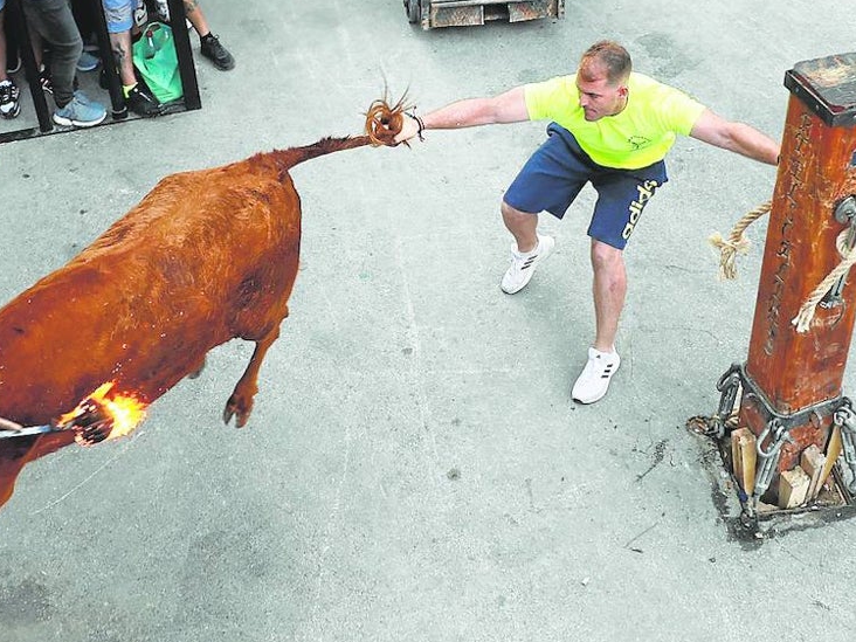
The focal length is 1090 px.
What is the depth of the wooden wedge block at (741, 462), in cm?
402.7
